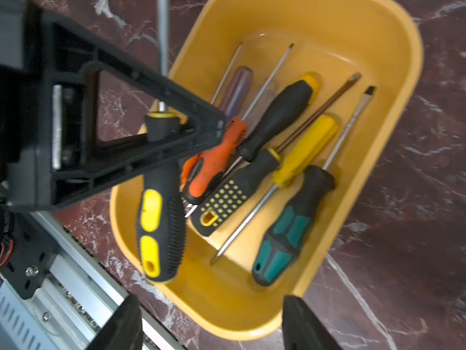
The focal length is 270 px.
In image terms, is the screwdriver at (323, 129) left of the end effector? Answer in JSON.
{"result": false}
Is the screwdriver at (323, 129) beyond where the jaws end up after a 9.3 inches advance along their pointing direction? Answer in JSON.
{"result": false}
